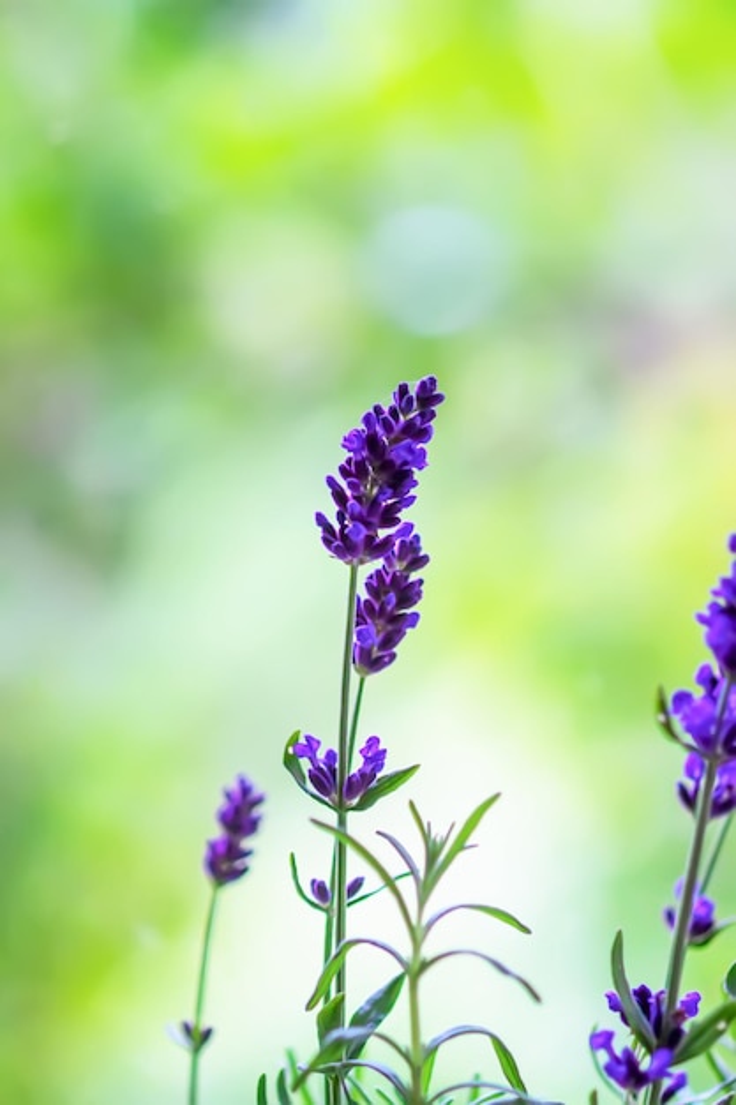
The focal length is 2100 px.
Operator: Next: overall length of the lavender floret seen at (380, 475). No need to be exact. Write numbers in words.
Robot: Four centimetres
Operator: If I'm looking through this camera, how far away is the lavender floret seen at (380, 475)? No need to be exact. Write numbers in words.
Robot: Forty-one centimetres
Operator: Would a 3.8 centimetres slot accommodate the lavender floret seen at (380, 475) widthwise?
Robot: Yes
